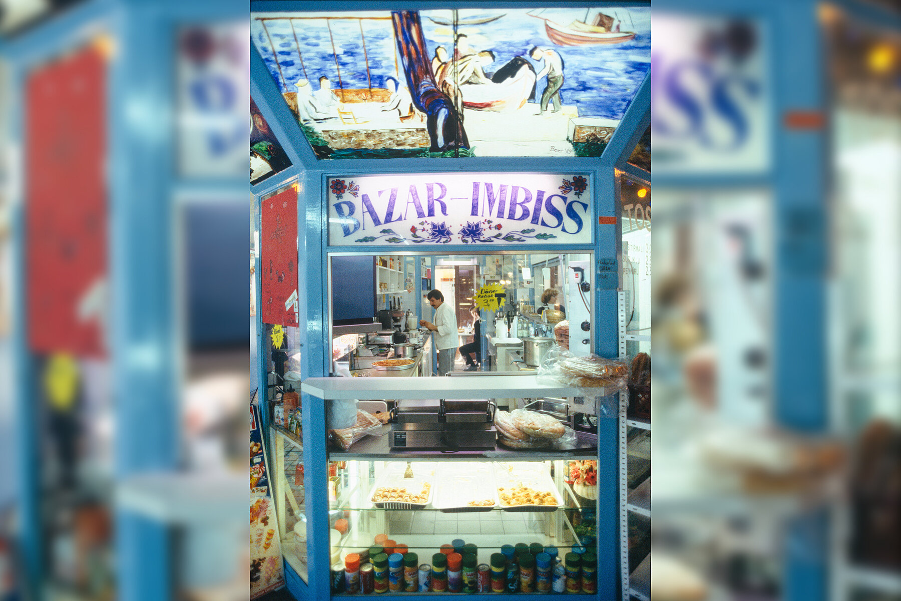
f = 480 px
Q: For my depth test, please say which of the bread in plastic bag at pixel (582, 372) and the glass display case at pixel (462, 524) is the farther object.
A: the glass display case
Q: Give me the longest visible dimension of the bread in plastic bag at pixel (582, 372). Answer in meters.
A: 0.371 meters
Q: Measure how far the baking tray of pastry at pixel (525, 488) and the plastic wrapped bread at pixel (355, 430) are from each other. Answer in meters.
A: 0.872 meters
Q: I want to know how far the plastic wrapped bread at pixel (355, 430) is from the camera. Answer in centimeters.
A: 229.2 centimeters
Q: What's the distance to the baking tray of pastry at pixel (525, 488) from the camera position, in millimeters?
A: 2323 millimeters
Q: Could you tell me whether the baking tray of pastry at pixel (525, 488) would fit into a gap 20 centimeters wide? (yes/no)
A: no
